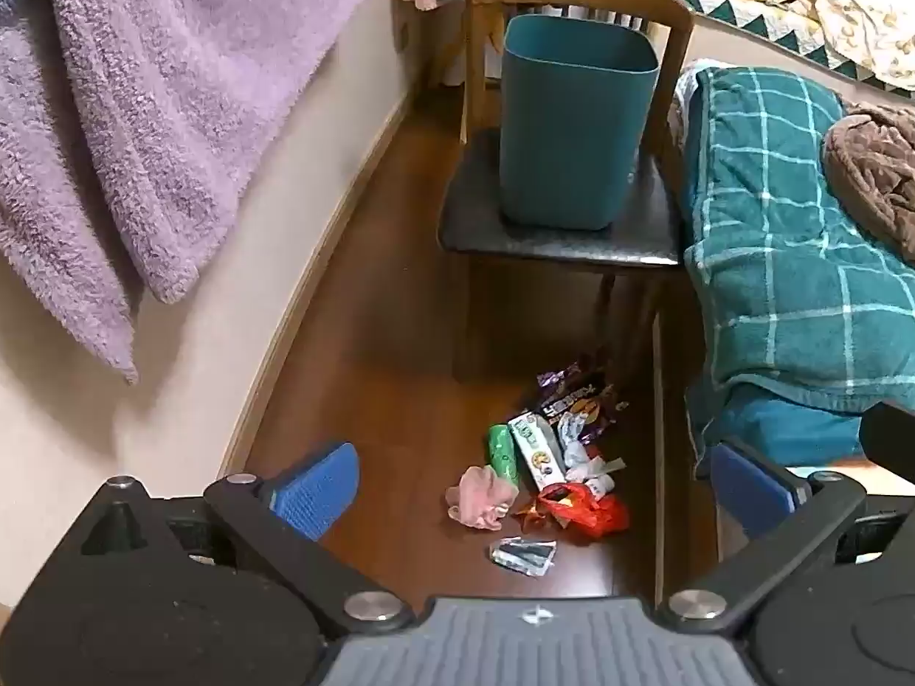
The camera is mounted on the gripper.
What depth direction, closer to the camera or farther from it, takes the teal trash bin located at column 576, row 80 to the red bag located at column 572, row 503?
farther
In image coordinates, must the teal trash bin located at column 576, row 80 move up or down to reach the red bag located at column 572, row 503?
down
Is the teal trash bin located at column 576, row 80 narrower than 0.3 m or not? Write 1 for yes and 0 for no.
1
